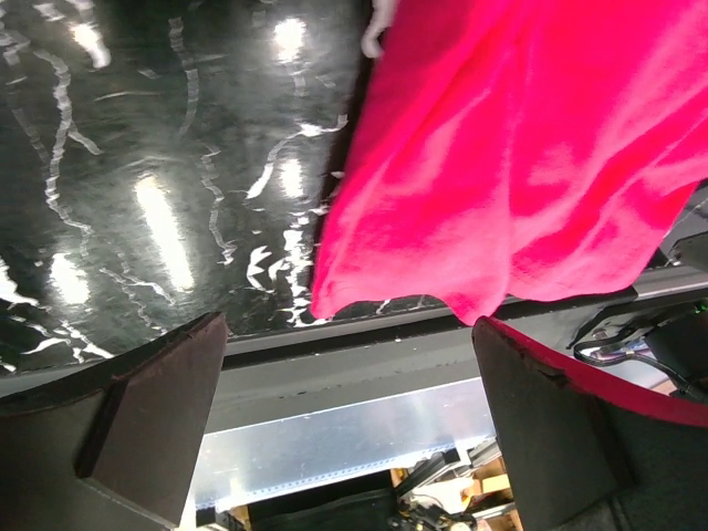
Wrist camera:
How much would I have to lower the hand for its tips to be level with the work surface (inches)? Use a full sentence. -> The tool tip's height over the work surface is 2.5 inches.
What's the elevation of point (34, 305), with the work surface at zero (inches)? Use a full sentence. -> Measured up from the work surface, point (34, 305) is at 0.0 inches.
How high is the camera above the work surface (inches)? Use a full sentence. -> The camera is 5.2 inches above the work surface.
